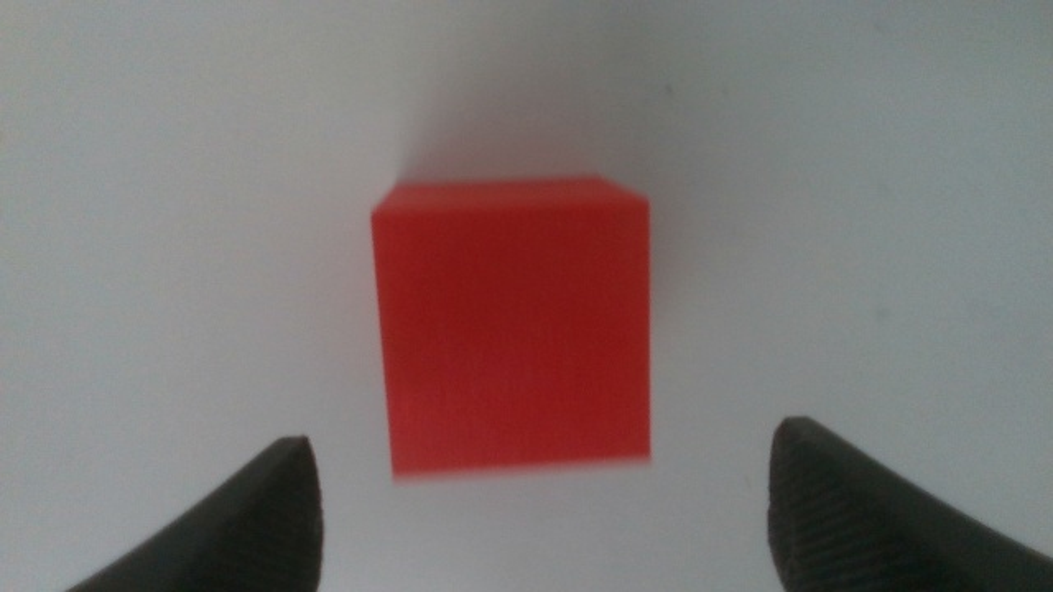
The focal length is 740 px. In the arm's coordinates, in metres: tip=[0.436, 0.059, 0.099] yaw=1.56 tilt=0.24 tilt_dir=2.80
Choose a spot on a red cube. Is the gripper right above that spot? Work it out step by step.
Red cube: at (512, 326)
Going straight down, the gripper lands at: (545, 434)
Offset right in the image ≈ -0.005 m
Offset up in the image ≈ 0.021 m
Image right, in the arm's axes = (cos(yaw), sin(yaw)) = (cos(1.56), sin(1.56)) = (0.011, 1.000)
Image up, in the arm's axes = (-sin(yaw), cos(yaw)) = (-1.000, 0.011)
Move = offset right × image right + offset up × image up = -0.005 × (0.011, 1.000) + 0.021 × (-1.000, 0.011) = (-0.021, -0.005) m
Target = tip + move = (0.436, 0.059) + (-0.021, -0.005) = (0.415, 0.054) m
Length of the move = √((-0.021)² + (-0.005)²) = 0.022 m
Lined up (within 0.02 m)? 0.022 ≥ 0.02, so no
